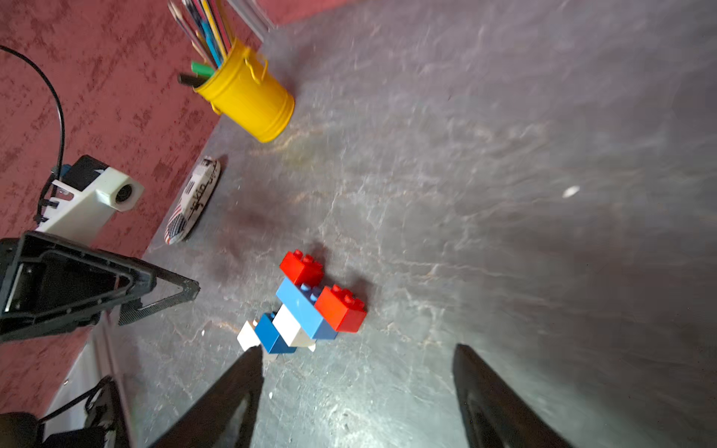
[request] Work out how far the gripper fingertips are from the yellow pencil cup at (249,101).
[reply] 378 mm
